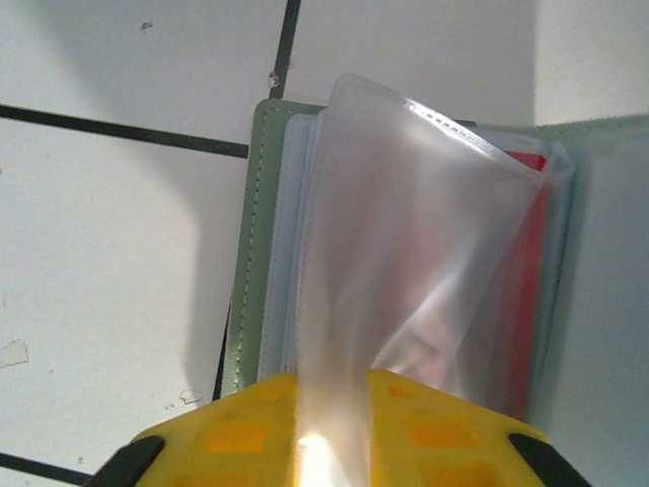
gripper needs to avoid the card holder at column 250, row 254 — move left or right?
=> right
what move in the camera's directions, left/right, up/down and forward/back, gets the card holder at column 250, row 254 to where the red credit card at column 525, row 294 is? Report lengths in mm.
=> right: 72 mm, then down: 11 mm, then back: 3 mm
